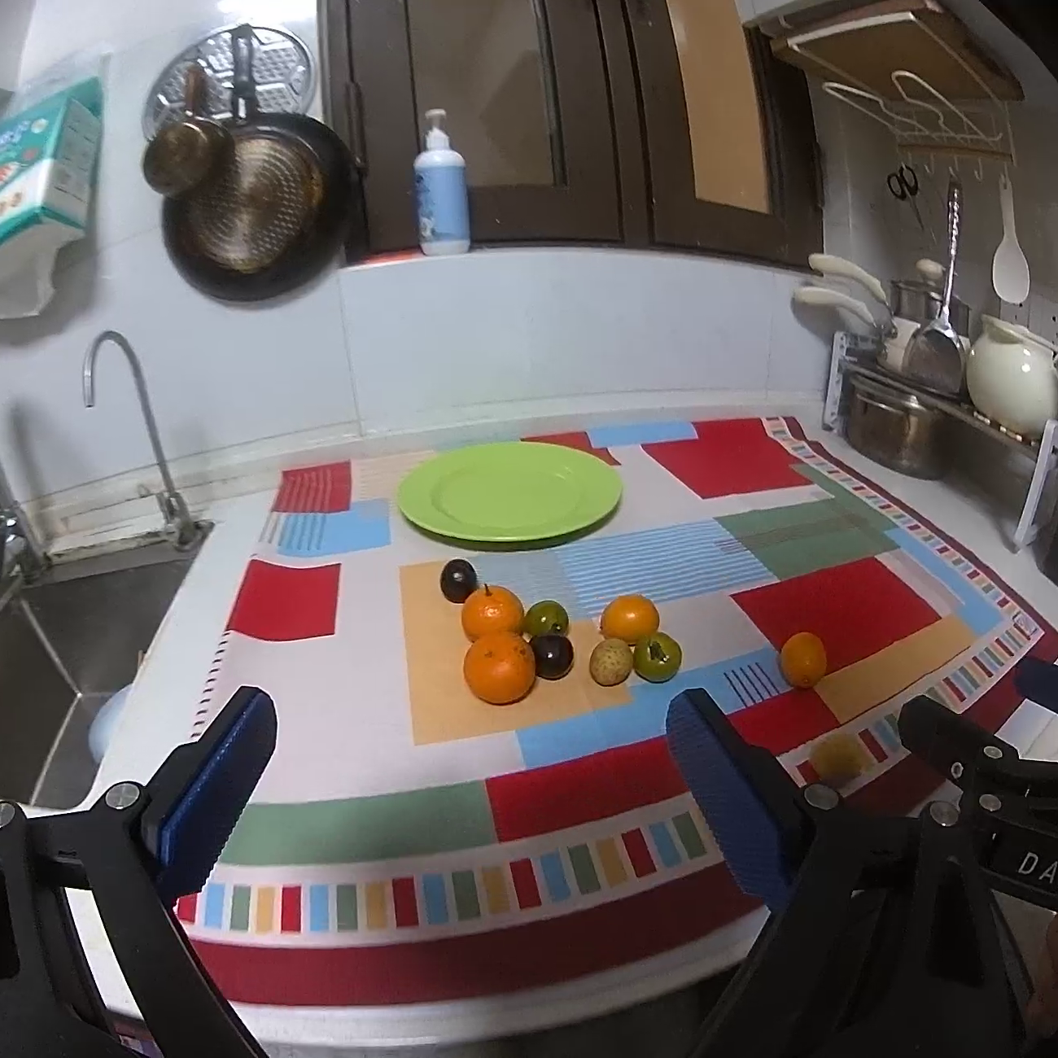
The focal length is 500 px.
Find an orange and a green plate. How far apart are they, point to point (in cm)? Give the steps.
Orange: pixel (497, 662), depth ≈ 26.5 cm
Green plate: pixel (515, 490), depth ≈ 50.0 cm
Difference across the image ≈ 12.6 cm
Depth difference = 50.0 − 26.5 = 23.5 cm
Total distance = √(difference across the image² + depth difference²) = √(12.6² + 23.5²) = 26.7 cm
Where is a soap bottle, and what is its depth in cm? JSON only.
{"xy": [438, 170], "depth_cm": 43.3}
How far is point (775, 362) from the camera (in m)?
0.605
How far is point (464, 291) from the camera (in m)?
0.512
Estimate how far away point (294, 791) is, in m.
0.230
